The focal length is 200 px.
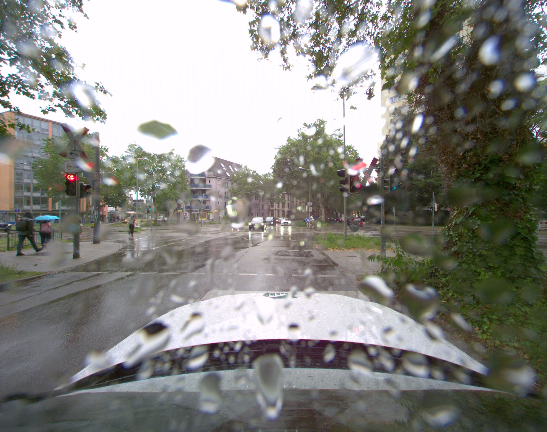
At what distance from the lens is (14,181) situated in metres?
41.5

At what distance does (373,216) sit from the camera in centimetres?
4490

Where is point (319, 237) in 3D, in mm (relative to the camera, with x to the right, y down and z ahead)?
(2273, 1229, 11096)

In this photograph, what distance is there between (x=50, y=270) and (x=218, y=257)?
462 cm

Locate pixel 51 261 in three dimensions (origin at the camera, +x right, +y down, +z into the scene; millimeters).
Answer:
(-8043, 1656, 7283)

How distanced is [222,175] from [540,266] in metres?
55.8

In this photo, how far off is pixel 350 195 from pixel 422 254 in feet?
10.4

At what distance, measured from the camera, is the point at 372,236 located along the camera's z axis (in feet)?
32.0

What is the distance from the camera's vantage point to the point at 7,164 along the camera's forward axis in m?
42.5

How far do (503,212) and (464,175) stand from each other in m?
15.6

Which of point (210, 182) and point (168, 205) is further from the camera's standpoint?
point (168, 205)

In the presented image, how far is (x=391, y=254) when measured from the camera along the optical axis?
8034 mm

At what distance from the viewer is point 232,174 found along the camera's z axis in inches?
2203

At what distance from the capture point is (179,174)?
3766 centimetres

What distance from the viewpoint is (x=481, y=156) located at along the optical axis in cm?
2443

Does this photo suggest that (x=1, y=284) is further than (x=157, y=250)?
No

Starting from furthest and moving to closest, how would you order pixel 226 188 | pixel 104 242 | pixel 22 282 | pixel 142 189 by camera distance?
pixel 226 188
pixel 142 189
pixel 104 242
pixel 22 282

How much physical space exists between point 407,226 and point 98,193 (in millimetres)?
11504

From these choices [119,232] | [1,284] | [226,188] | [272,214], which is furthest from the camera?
[272,214]

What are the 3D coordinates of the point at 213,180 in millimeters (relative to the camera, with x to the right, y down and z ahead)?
(-16751, -8888, 53523)

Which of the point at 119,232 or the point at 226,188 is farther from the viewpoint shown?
the point at 226,188

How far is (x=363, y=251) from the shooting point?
8.68m

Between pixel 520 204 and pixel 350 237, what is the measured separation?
128 ft
